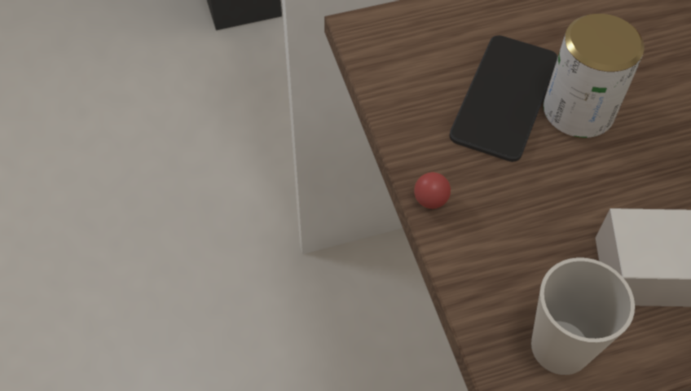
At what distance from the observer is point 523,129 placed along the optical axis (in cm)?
87.4

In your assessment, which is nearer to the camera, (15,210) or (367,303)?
(367,303)

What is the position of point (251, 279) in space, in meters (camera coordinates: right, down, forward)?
(-0.188, 0.169, 1.711)

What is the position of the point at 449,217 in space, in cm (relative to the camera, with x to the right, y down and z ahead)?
(10.0, 2.1, 82.5)

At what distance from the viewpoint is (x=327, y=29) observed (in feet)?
3.20

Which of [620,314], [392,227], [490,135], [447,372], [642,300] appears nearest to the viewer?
[620,314]

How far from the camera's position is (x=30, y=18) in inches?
82.72

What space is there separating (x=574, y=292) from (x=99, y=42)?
1.61m

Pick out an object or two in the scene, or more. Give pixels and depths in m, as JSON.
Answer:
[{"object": "phone", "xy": [503, 98], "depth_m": 0.896}, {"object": "cup", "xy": [581, 312], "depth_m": 0.741}]

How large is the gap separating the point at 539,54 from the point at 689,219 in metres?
0.26

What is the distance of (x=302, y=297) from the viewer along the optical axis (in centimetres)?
169.0

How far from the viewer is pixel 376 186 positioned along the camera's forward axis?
1617mm

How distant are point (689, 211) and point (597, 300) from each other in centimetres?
13.2

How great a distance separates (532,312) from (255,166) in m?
1.16

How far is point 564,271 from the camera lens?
69.9cm

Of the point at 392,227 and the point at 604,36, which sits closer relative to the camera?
the point at 604,36

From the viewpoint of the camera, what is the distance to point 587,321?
0.74 m

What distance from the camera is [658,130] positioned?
2.904 feet
